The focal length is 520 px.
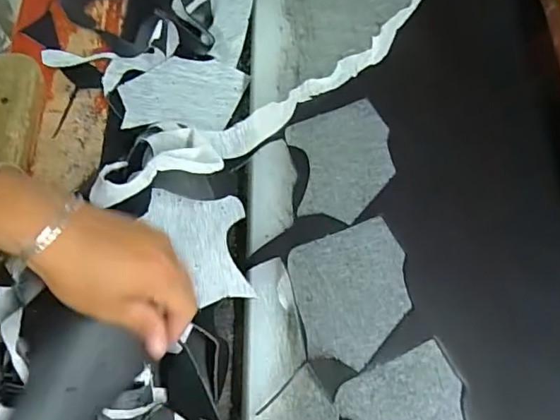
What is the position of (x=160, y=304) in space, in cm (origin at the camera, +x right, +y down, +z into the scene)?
(-8.0, 6.4, 34.2)

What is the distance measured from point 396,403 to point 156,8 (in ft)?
1.430

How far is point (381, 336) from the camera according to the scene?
43.2 centimetres

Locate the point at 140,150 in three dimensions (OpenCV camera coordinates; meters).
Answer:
(-0.125, -0.053, 0.460)

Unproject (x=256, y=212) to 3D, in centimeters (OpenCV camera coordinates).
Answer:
(-2.1, 0.3, 45.3)

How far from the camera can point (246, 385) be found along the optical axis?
0.389 meters

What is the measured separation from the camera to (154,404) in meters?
0.397

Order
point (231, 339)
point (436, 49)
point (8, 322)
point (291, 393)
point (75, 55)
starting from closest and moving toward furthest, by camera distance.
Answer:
point (8, 322), point (291, 393), point (231, 339), point (75, 55), point (436, 49)

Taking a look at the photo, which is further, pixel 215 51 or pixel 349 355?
pixel 215 51

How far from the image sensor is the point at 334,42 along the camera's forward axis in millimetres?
552

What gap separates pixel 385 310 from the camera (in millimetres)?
443

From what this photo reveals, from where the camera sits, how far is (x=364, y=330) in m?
0.431

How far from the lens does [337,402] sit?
1.324ft

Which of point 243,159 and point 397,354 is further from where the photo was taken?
point 243,159

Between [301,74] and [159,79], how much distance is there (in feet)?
0.464

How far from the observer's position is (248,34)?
564mm

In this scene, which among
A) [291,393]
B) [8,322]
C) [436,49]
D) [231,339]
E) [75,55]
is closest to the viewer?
[8,322]

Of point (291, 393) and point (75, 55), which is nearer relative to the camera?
point (291, 393)

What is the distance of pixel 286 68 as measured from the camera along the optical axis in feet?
1.736

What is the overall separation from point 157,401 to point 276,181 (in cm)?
21.2

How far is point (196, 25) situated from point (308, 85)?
140 mm

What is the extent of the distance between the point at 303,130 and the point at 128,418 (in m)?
0.295

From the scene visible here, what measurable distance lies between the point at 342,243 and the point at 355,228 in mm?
19
